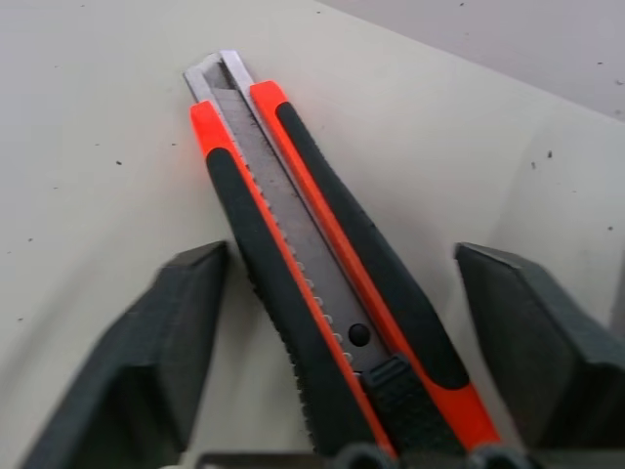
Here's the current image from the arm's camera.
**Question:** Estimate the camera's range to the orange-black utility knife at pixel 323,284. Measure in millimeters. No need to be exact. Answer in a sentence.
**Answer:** Along the camera's viewing axis, the orange-black utility knife at pixel 323,284 is 94 mm out.

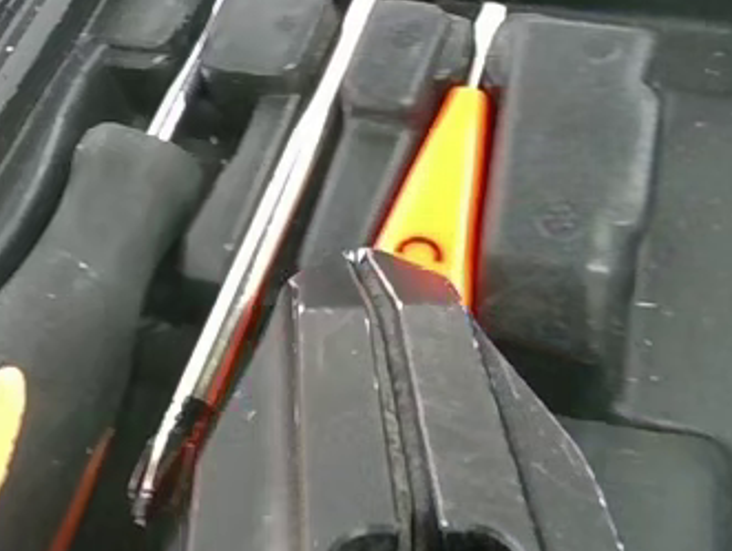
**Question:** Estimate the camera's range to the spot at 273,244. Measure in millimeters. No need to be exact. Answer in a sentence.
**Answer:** Along the camera's viewing axis, the spot at 273,244 is 120 mm out.

